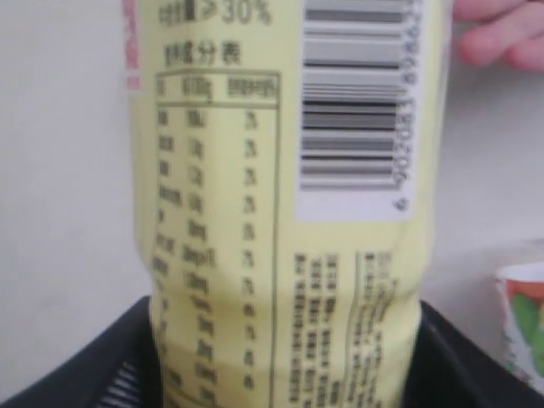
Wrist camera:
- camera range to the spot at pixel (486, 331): 28.8 centimeters
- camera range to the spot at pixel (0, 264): 31.7 centimeters
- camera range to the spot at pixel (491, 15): 21.2 centimeters
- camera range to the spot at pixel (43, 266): 31.4 centimeters
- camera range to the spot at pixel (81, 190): 31.4 centimeters
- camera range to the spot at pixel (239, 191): 7.0 centimeters
